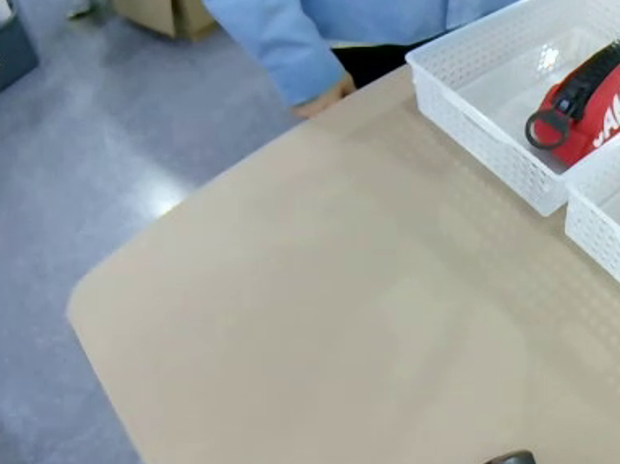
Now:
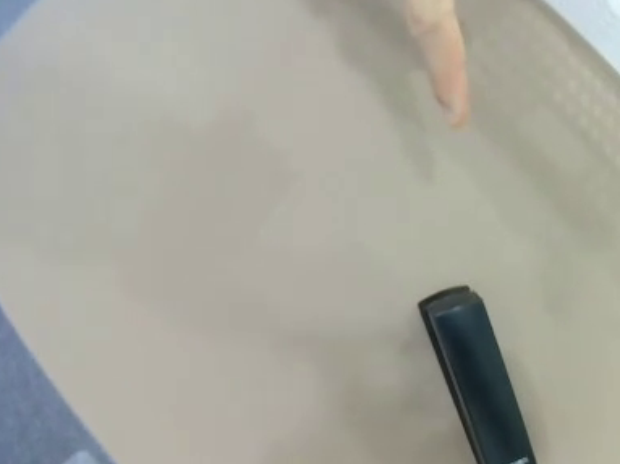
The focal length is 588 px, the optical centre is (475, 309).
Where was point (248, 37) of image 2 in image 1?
[352, 264]
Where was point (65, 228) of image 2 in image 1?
[199, 391]
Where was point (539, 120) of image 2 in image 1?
[571, 331]
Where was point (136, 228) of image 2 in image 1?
[260, 399]
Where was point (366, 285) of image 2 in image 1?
[441, 452]
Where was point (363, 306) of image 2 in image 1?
out of view
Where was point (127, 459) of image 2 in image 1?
out of view
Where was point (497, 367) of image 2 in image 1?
out of view
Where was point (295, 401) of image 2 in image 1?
out of view
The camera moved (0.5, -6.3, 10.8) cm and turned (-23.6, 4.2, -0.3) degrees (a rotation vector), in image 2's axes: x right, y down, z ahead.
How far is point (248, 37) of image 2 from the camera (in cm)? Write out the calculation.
Match in image 1: (352, 264)
Lens distortion: too large to triangulate
Depth ≈ 34.6 cm
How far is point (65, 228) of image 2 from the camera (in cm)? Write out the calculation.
Match in image 1: (199, 391)
Lens distortion: too large to triangulate
Depth ≈ 32.2 cm
